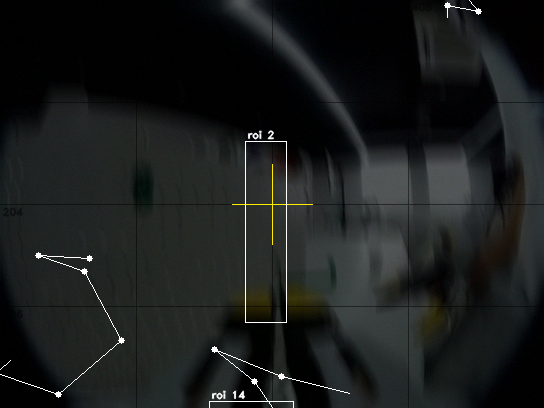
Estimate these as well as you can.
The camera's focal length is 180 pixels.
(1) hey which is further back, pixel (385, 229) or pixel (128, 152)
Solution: Between pixel (385, 229) and pixel (128, 152), the one lying at greater depth is pixel (385, 229).
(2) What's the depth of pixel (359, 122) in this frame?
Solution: The z-distance from the camera to pixel (359, 122) is 10.9 feet.
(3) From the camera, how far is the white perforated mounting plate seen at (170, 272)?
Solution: The white perforated mounting plate seen at (170, 272) lies at roughly 0.6 feet from the camera.
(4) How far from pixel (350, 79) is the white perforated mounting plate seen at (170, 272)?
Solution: The white perforated mounting plate seen at (170, 272) and pixel (350, 79) are 10.1 feet apart.
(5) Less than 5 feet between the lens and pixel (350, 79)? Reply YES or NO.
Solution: NO
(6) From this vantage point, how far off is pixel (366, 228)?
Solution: The camera sees pixel (366, 228) at a depth of 11.1 feet.
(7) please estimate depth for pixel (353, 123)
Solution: The distance between the lens and pixel (353, 123) is 9.7 feet.
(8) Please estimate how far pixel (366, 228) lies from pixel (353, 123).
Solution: The Euclidean distance from pixel (366, 228) to pixel (353, 123) measures 6.9 feet.
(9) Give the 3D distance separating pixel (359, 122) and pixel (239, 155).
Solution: The direct distance between pixel (359, 122) and pixel (239, 155) works out to 8.9 feet.
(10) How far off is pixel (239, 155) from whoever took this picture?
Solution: Pixel (239, 155) lies at roughly 9.2 feet from the camera.
